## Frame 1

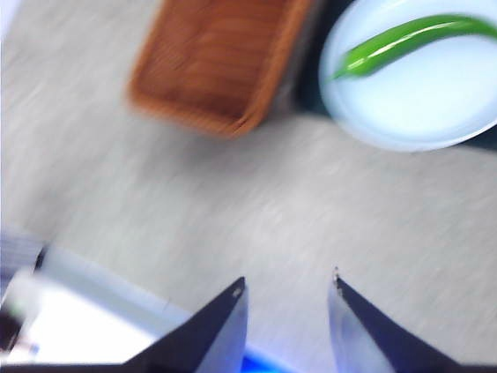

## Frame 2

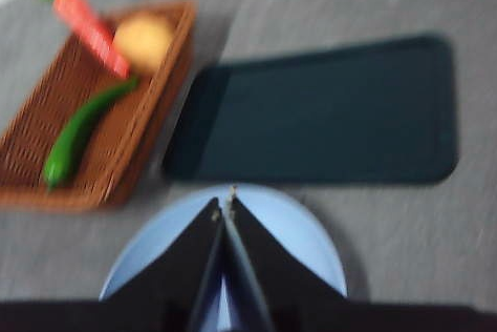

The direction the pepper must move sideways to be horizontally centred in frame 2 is right.
